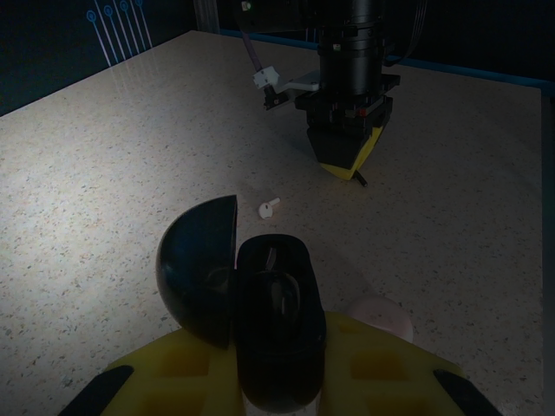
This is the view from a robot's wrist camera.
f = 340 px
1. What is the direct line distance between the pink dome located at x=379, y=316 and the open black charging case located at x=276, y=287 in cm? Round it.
19 centimeters
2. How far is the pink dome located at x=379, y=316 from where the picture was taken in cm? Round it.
24 centimeters
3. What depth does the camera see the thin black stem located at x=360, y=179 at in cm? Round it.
37 centimeters
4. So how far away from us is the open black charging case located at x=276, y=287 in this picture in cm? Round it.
7 centimeters
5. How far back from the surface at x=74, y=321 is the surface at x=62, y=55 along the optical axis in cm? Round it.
30 centimeters
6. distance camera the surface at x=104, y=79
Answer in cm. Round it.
59 centimeters
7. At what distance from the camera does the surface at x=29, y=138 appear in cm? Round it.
46 centimeters
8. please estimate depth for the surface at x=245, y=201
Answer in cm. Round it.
36 centimeters
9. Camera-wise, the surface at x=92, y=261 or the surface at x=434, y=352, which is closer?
the surface at x=434, y=352
